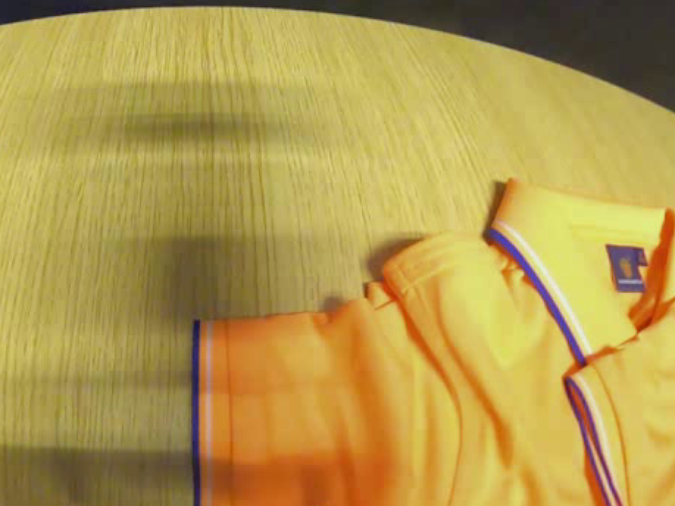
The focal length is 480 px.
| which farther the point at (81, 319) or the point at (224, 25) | The point at (224, 25) |
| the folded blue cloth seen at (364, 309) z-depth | Folded blue cloth not visible |
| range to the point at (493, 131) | 0.284 metres |
